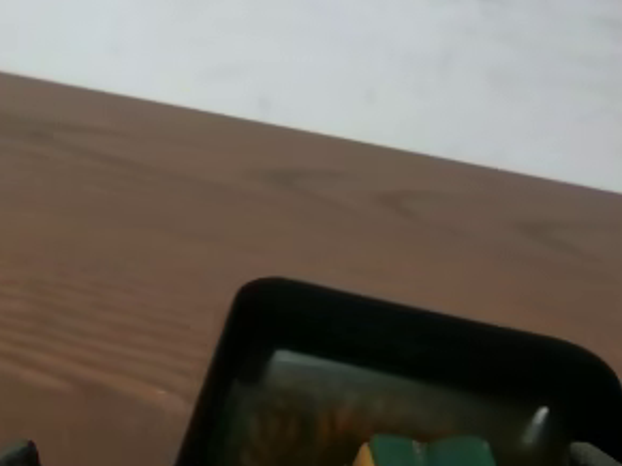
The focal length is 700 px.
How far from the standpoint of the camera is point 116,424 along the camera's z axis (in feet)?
0.996

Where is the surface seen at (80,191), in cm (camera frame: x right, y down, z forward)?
(-15.4, -2.8, 46.0)

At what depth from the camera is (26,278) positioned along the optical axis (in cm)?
37.3

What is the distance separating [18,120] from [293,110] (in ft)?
0.719

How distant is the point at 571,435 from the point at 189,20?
0.411 m

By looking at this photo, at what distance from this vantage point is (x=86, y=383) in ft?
1.048

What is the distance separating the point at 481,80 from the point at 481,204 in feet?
0.334

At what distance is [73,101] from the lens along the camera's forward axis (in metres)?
0.576

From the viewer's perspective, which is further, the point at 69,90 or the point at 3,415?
the point at 69,90

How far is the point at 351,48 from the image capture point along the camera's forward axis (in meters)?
0.557

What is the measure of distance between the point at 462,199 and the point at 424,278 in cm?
12.6

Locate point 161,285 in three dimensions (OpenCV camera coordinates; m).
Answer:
(-0.085, 0.030, 0.391)

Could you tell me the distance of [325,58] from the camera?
1.845 ft

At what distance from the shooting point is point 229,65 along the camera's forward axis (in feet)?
1.868

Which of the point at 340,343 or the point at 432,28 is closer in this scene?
the point at 340,343

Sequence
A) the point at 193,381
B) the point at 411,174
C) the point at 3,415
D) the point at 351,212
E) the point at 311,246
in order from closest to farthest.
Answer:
the point at 3,415
the point at 193,381
the point at 311,246
the point at 351,212
the point at 411,174

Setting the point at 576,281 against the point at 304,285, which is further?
the point at 576,281

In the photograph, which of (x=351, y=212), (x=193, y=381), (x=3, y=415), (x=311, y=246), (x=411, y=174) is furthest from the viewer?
(x=411, y=174)

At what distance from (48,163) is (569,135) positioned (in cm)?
41.4

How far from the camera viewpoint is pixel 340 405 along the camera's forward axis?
0.335 m

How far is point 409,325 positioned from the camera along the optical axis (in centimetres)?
33.7

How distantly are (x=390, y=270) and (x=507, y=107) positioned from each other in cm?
21.1

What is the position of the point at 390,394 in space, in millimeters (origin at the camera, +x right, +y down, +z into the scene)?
(39, 80, 346)
